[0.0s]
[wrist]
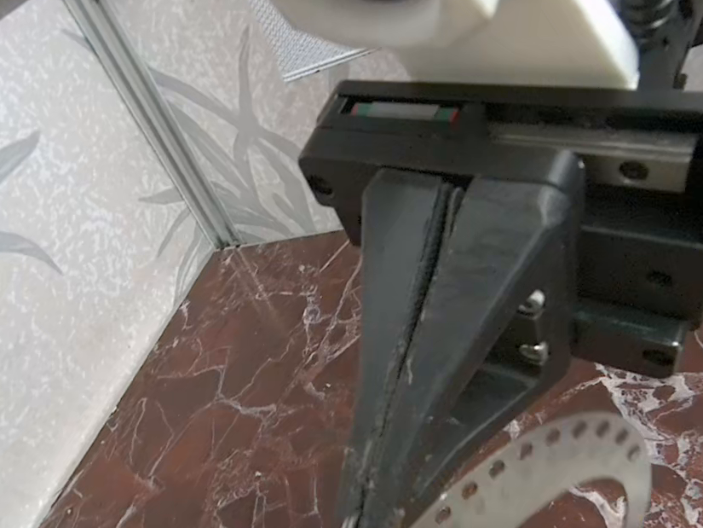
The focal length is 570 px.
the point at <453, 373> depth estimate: 11.9cm
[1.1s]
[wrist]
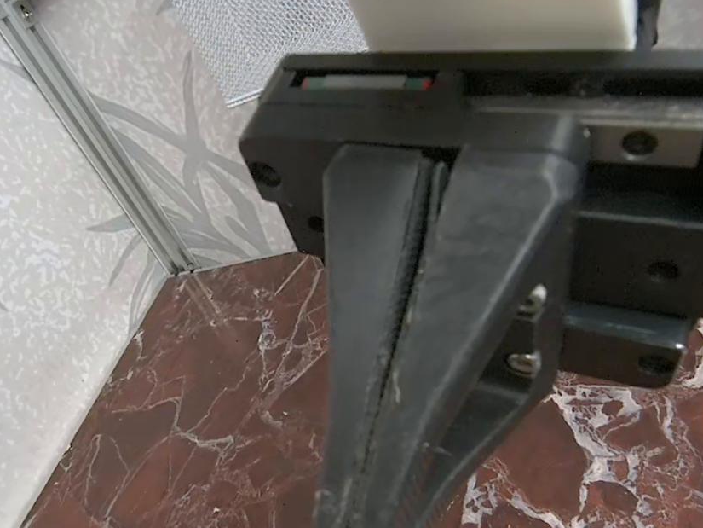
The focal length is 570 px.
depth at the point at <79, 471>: 56.8cm
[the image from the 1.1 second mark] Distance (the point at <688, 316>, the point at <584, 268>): 2.4cm
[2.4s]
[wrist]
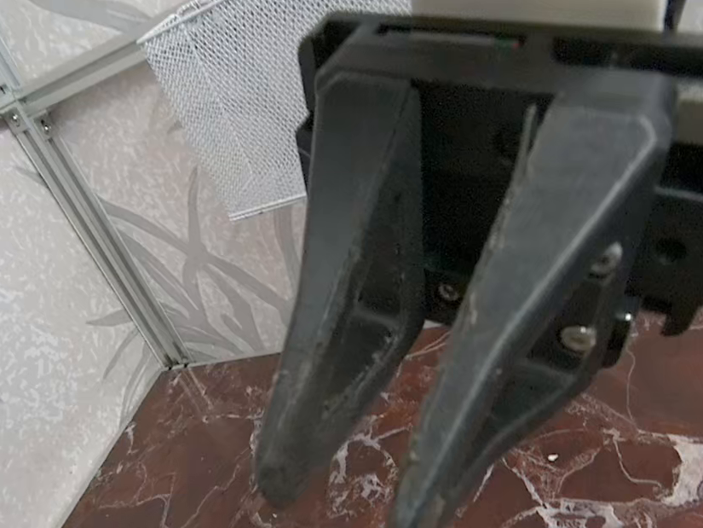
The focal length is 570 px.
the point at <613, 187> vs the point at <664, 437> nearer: the point at <613, 187>
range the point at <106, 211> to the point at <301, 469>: 76.0cm
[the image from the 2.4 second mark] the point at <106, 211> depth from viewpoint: 78.1cm
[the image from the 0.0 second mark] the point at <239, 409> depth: 55.6cm
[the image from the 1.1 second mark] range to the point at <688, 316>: 12.7cm
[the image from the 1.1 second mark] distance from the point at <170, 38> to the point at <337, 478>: 68.4cm
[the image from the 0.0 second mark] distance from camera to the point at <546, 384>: 15.8cm
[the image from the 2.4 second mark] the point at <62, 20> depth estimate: 67.0cm
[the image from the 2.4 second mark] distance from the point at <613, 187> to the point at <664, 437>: 42.0cm
